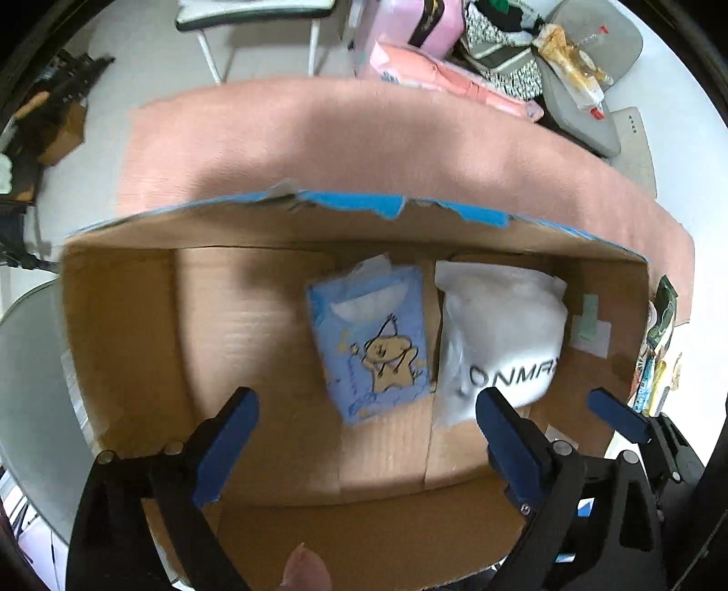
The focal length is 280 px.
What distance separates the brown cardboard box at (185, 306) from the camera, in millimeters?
About 170 millimeters
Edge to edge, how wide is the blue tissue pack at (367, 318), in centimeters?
About 7.3 centimeters
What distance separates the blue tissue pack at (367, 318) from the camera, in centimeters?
About 18.0 centimeters
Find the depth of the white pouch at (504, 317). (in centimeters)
About 16.6 centimeters
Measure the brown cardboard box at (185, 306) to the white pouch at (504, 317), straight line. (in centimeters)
About 21.9 centimeters
